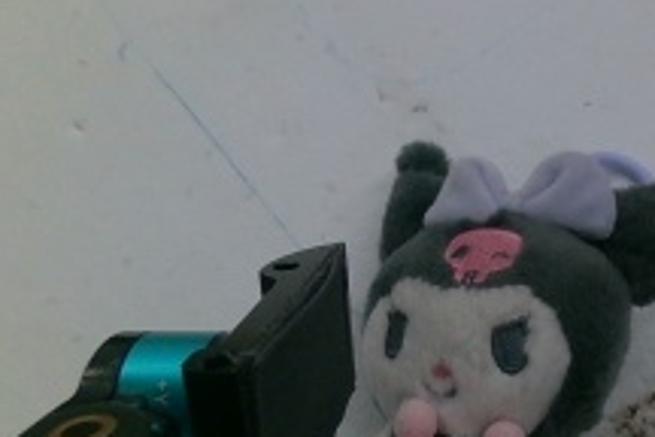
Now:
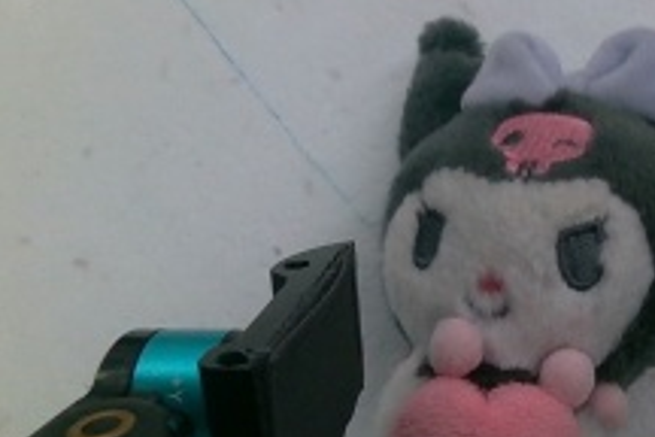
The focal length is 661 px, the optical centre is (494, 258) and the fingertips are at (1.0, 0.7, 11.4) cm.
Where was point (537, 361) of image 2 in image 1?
[479, 432]
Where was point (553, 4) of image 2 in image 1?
[512, 119]
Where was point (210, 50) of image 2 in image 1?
[228, 171]
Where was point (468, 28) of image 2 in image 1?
[436, 151]
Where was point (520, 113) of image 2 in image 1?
[468, 229]
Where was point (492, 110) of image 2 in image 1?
[446, 228]
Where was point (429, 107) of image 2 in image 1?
[402, 220]
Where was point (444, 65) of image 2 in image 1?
[414, 183]
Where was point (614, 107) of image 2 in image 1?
[542, 221]
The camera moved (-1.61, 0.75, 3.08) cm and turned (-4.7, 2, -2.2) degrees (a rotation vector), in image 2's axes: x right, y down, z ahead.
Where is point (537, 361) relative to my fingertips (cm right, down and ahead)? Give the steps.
In image 1: (479, 432)
Lens distortion: small
With the camera's turn undone = (479, 432) rotated by (4.7, -2, 2.2) degrees = (451, 374)
Disparity in x = 451 - 537 = -86 px
Pixels from centre = 451 - 494 = -43 px
Depth = (focal length × move right - pixels from centre × move ahead) / disparity = (661 × (-1.61) - (-43) × 3.08) / (-86) = (-1064.21 - (-132.44)) / (-86) = -931.77 / (-86) = 10.8 cm
Right of the camera = (x - centre x) × depth / focal length = (537 - 494) × 10.8 / 661 = 0.7 cm
Down from the camera = (y - centre y) × depth / focal length = (361 - 258) × 10.8 / 661 = 1.7 cm
Offset = (right, down, depth) - fingertips = (0.7, 1.7, 10.8) - (1.0, 0.7, 11.4) = (-0.3, 1.0, -0.6) cm
Between the fingers? yes
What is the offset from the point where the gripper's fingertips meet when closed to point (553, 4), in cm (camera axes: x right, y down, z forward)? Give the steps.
In image 1: (512, 119)
Lens distortion: small
With the camera's turn undone = (512, 119) rotated by (4.7, -2, 2.2) degrees = (496, 62)
Disparity in y = 62 - 4 = 58 px
Pixels from centre = 62 - 258 = -196 px
Depth = (focal length × move down - pixels from centre × move ahead) / disparity = (661 × 0.75 - (-196) × 3.08) / 58 = (495.75 - (-603.68)) / 58 = 1099.43 / 58 = 19.0 cm
Right of the camera = (x - centre x) × depth / focal length = (553 - 494) × 19.0 / 661 = 1.7 cm
Down from the camera = (y - centre y) × depth / focal length = (4 - 258) × 19.0 / 661 = -7.3 cm
Offset = (right, down, depth) - fingertips = (1.7, -7.3, 19.0) - (1.0, 0.7, 11.4) = (0.7, -8.0, 7.6) cm
Between the fingers? no
